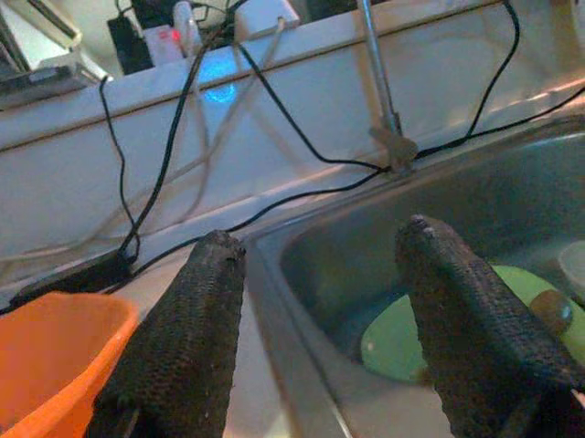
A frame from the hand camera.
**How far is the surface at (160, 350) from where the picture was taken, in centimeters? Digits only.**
6.1

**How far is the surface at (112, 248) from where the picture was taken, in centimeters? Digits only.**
48.6

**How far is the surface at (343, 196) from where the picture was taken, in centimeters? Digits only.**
52.6

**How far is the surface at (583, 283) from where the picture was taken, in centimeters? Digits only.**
39.9

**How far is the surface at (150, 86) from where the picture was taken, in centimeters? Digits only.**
45.2

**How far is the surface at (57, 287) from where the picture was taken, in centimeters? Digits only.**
43.4

